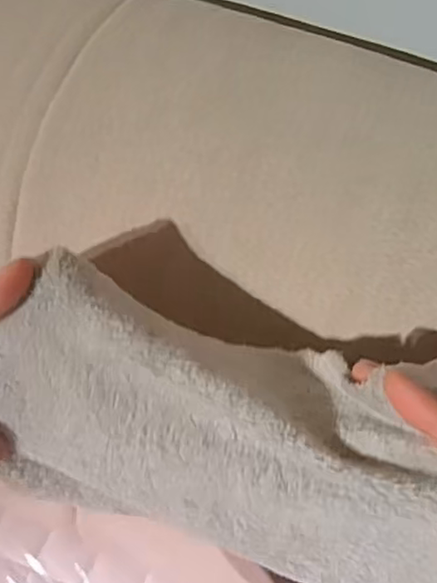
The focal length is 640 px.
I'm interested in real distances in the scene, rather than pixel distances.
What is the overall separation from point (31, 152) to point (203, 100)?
9.5 cm

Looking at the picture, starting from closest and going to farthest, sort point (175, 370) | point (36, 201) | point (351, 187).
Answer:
point (175, 370), point (351, 187), point (36, 201)

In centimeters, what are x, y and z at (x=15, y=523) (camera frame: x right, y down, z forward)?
(-27.4, 31.4, 85.8)

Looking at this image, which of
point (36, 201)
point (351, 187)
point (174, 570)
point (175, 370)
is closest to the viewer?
point (175, 370)

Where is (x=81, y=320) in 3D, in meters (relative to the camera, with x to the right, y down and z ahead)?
(-0.059, 0.013, 0.274)

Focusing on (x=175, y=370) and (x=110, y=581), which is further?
(x=110, y=581)

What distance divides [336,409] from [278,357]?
0.036 m

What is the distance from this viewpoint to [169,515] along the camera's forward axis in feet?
0.942

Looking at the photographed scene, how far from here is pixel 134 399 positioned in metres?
0.286

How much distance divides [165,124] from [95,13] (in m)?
0.095

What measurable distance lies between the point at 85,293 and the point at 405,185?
15.9cm

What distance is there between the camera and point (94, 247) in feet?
1.110

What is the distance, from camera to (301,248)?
12.23 inches

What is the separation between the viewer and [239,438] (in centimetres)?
28.2

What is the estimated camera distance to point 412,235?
0.989ft

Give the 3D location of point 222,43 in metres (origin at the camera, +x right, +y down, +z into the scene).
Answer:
(0.002, -0.136, 0.355)

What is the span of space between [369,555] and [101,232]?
8.00 inches

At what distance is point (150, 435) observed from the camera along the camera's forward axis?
284mm

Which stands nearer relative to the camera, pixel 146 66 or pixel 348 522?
pixel 348 522

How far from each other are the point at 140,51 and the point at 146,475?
0.221 meters

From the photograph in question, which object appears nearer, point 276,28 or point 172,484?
point 172,484

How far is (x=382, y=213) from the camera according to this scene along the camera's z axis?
306 millimetres

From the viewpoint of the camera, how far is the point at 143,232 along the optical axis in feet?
1.080
